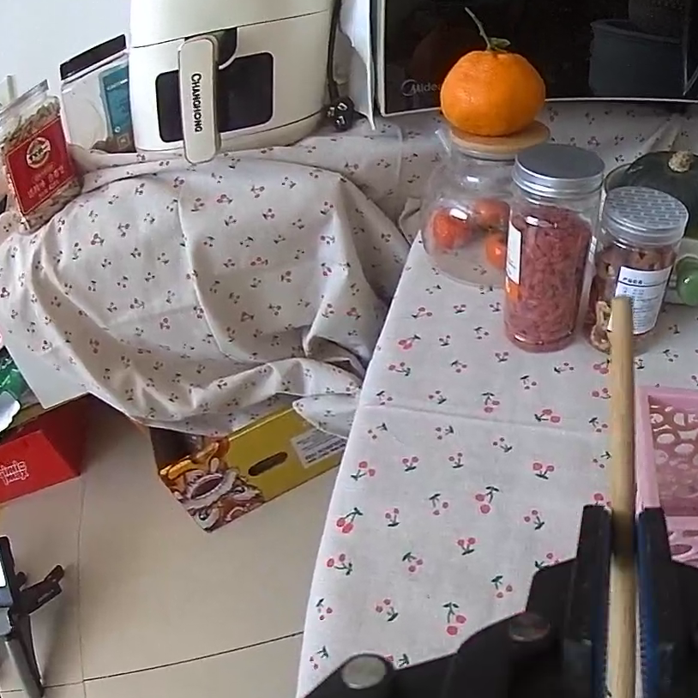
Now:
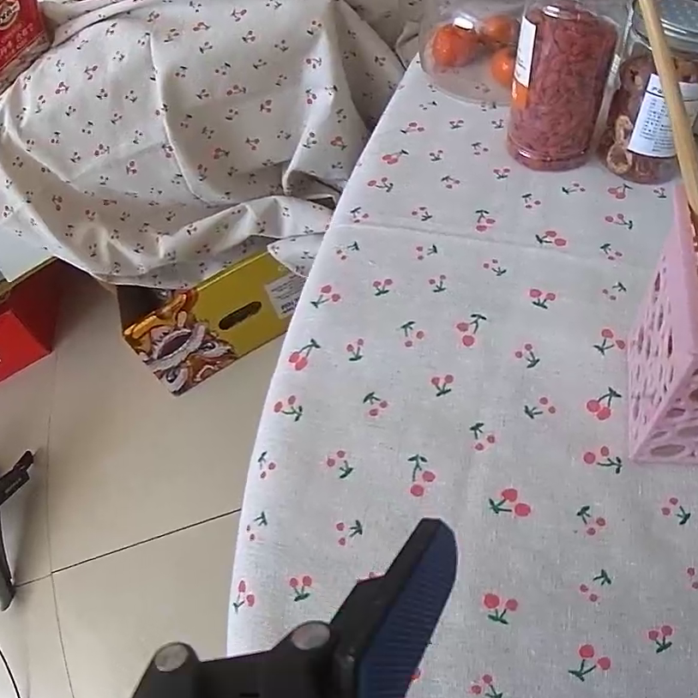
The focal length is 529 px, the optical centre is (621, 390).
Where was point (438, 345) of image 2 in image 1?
[461, 513]
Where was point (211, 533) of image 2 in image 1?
[247, 660]
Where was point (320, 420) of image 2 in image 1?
[367, 574]
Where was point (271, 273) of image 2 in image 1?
[296, 427]
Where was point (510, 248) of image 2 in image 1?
[513, 426]
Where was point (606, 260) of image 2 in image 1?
[594, 432]
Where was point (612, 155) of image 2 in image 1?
[595, 334]
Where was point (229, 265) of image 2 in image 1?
[257, 418]
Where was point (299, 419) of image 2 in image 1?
[350, 573]
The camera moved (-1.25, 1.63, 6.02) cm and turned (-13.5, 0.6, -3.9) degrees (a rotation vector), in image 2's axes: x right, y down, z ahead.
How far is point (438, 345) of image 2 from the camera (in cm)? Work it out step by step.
Match in image 1: (461, 513)
Lens distortion: too large to triangulate
Estimated depth ~ 24.3 cm
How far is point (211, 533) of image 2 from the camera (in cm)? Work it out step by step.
Match in image 1: (247, 660)
Lens distortion: too large to triangulate
Estimated depth ~ 42.6 cm
